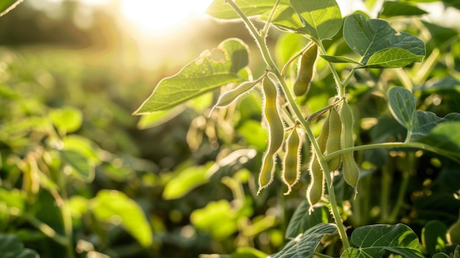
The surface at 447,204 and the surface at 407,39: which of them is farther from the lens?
the surface at 447,204
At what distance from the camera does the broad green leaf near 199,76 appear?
approximately 0.400 m
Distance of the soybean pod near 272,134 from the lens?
approximately 0.358 m
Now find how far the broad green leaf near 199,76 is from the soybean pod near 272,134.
approximately 0.063 m
